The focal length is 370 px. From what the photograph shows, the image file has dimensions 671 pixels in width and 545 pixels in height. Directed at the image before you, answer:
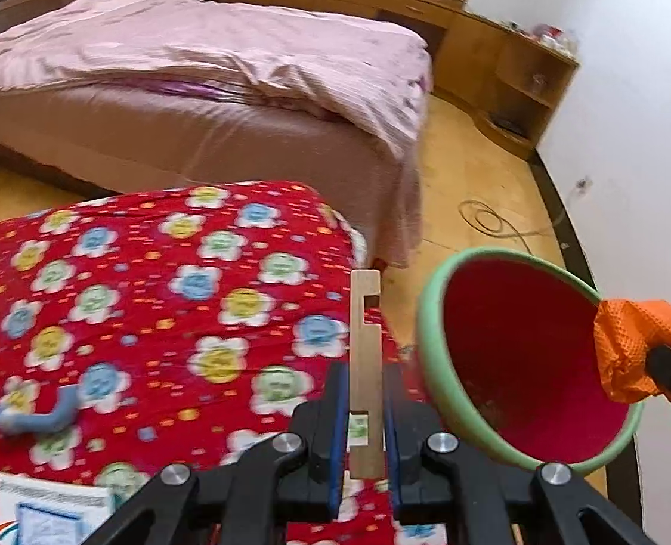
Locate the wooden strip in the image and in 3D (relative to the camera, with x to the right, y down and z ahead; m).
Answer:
(365,372), at (0.010, 0.033, 0.117)

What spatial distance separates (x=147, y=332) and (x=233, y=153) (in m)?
0.689

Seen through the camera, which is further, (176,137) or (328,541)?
(176,137)

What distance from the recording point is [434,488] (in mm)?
64

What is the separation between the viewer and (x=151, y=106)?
80.6 centimetres

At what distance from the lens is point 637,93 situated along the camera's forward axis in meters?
1.044

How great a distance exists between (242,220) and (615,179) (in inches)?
61.20

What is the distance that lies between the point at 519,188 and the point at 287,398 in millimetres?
2052

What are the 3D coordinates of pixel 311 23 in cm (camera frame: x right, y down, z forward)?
(-14.8, -124.0, 152.6)

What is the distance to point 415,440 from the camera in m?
0.076

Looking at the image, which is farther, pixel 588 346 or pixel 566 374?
pixel 566 374

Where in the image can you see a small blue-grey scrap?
[48, 422]

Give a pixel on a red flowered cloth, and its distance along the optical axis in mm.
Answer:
(147, 302), 256 mm

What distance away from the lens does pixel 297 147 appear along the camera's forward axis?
0.798 m

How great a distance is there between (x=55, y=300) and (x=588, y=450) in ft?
1.602

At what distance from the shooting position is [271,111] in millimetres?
795

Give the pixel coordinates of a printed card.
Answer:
(55, 519)

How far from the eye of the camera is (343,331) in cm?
26.9

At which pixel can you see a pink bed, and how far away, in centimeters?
(207, 62), 80.4 centimeters

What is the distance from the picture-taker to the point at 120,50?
88.2cm

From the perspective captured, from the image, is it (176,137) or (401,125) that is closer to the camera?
(401,125)

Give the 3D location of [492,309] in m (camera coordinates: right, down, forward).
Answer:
(0.181, 0.043, 0.396)
